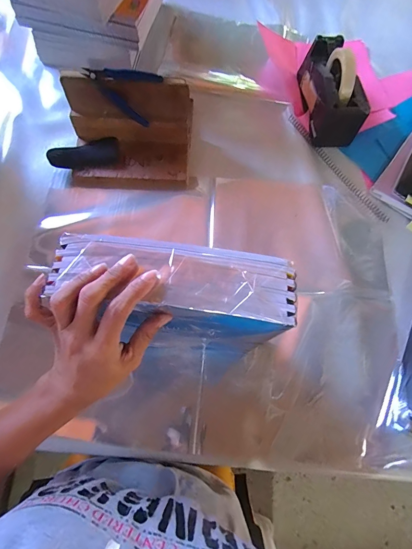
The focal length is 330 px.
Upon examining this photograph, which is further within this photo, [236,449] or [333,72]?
[333,72]

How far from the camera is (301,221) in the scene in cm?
58.7

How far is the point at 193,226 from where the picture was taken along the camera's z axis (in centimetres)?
58.0

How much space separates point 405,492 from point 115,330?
134.5 cm

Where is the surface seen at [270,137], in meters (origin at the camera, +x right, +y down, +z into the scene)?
(0.130, -0.276, 0.664)

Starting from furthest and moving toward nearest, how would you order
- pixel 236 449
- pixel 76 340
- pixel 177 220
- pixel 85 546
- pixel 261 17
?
pixel 261 17, pixel 177 220, pixel 236 449, pixel 76 340, pixel 85 546

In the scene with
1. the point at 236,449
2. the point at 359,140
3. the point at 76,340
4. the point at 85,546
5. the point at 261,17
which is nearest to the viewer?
the point at 85,546

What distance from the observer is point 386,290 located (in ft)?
1.792

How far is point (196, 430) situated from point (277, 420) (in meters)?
0.121

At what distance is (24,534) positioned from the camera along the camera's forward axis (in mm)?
209

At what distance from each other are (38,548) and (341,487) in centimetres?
126.7

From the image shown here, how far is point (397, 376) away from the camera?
0.478m

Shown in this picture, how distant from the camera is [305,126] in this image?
0.648 metres

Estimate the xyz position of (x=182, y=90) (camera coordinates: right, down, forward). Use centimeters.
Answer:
(-3.8, -29.7, 53.2)

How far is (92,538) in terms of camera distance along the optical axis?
0.726ft

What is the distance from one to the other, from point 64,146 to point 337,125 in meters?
0.507

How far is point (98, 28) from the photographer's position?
0.599 m

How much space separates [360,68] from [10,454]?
2.897ft

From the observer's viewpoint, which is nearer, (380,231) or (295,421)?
(295,421)

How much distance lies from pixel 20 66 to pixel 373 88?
73.5cm

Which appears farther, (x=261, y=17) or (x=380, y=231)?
(x=261, y=17)

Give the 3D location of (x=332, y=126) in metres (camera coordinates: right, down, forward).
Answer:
(0.232, -0.272, 0.607)

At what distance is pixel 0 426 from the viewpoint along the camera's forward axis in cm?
29.6
